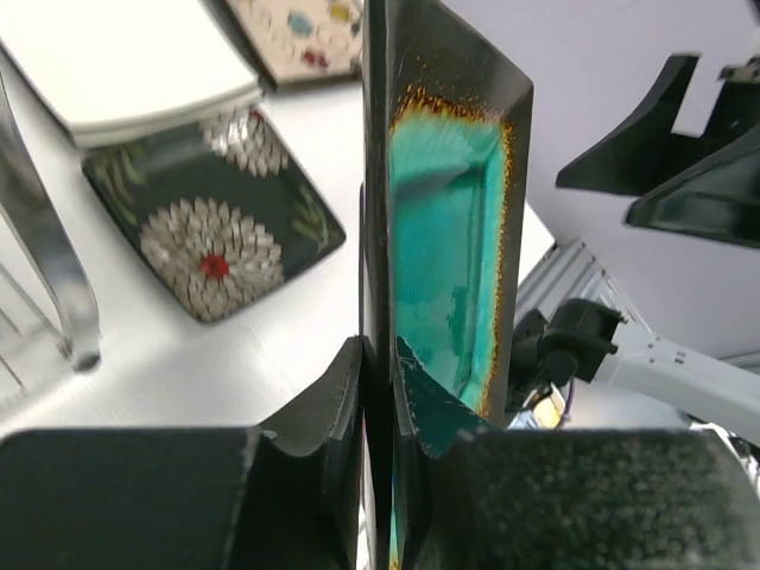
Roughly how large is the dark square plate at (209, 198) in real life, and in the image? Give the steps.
Actual span ≈ 18.9 cm
Edges: (166, 131), (272, 290)
Span in the image = √((272 − 166)² + (290 − 131)²) = 191 px
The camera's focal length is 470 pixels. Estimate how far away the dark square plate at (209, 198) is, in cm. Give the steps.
Depth = focal length × actual span ÷ span in the image = 470 × 18.9 ÷ 191 = 46.5 cm
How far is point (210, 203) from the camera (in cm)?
46.7
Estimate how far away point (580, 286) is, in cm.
77.0
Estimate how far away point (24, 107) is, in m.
0.422
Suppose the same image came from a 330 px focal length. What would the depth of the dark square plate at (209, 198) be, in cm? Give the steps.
Depth = focal length × actual span ÷ span in the image = 330 × 18.9 ÷ 191 = 32.7 cm
